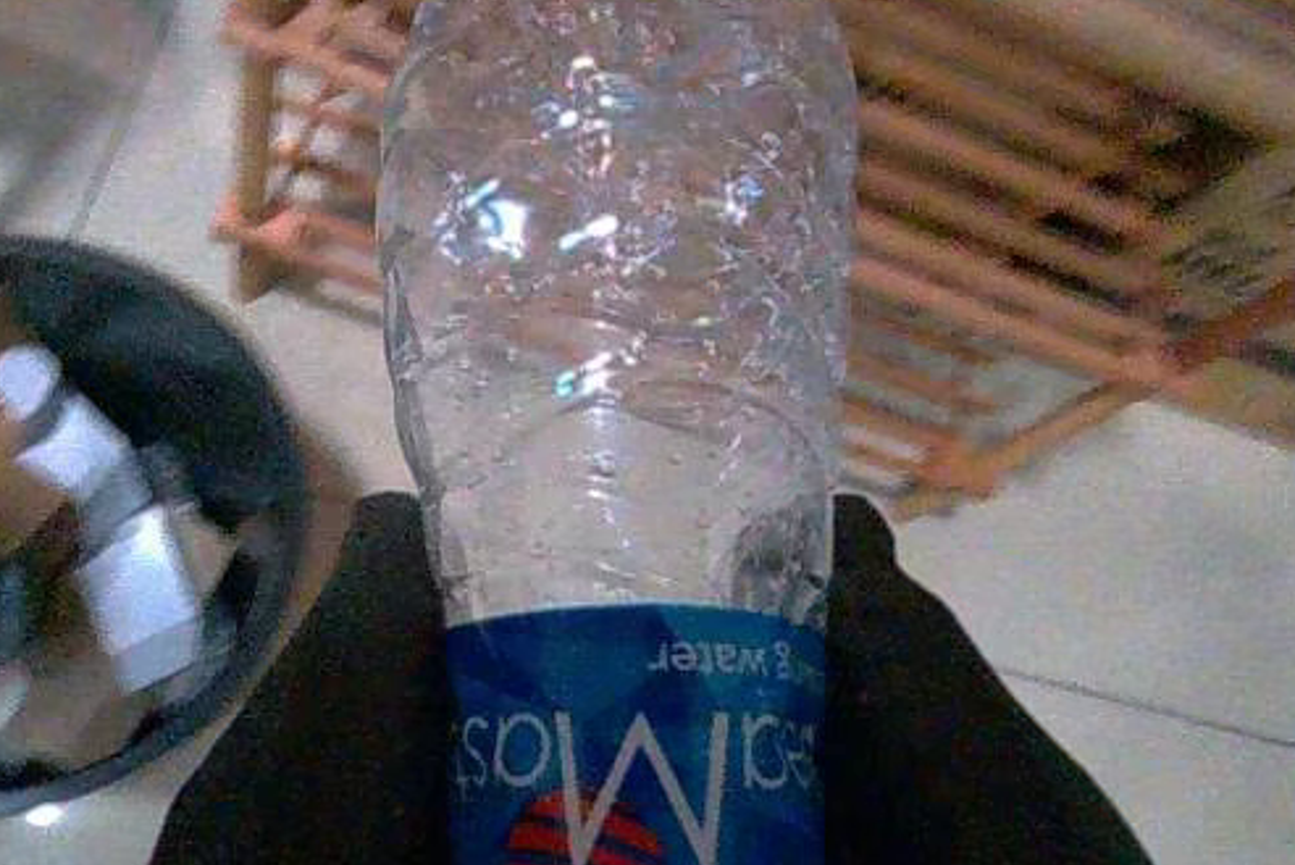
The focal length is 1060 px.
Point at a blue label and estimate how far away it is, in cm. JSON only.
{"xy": [639, 795], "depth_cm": 6.4}
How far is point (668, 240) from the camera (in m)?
0.081
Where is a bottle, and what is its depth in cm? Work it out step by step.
Pixel: (621, 143)
Edge pixels: (424, 509), (829, 508)
Size in pixels = sqrt((829 - 424)**2 + (509 - 508)**2) = 405 px
True size ~ 3.0 cm
Depth = focal length * true size / size in pixels = 1060 * 3.0 / 405 = 7.9 cm
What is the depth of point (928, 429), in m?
0.816
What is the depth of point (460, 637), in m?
0.072
